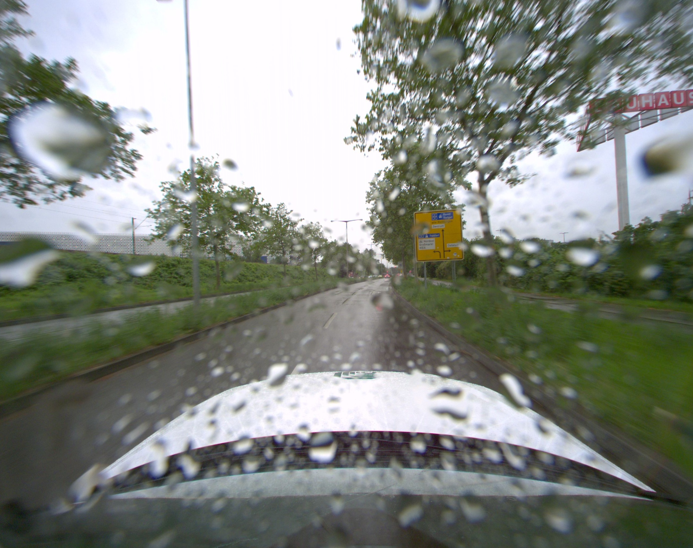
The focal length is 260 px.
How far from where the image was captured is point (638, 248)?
11212mm

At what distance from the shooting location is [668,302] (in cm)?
875

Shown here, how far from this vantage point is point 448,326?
6551mm

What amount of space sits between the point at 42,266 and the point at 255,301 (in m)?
32.0

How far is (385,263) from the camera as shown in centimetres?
1686

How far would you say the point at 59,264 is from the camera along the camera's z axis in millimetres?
28791

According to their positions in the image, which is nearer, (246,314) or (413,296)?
(246,314)

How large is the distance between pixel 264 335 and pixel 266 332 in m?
0.32

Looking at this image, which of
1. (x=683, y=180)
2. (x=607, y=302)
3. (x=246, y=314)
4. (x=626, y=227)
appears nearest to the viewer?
(x=246, y=314)

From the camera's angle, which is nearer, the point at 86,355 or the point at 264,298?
the point at 86,355

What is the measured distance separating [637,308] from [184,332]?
13971 mm

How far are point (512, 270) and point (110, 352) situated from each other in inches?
878

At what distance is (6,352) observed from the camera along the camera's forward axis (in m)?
3.43

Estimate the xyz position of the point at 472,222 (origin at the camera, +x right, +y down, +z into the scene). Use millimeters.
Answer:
(7551, -3065, 15394)

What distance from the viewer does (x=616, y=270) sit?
35.8 ft

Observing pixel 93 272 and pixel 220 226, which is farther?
pixel 93 272

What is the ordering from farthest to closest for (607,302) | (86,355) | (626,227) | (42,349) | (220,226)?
(626,227)
(220,226)
(607,302)
(86,355)
(42,349)

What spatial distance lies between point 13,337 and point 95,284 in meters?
33.2

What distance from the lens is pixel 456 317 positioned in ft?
22.7

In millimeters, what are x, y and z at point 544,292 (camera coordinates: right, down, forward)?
(11120, 1009, 14389)

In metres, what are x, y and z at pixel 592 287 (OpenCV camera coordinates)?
(11.65, 0.63, 12.10)

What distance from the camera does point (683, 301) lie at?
8.83 metres

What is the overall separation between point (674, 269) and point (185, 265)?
5176 centimetres
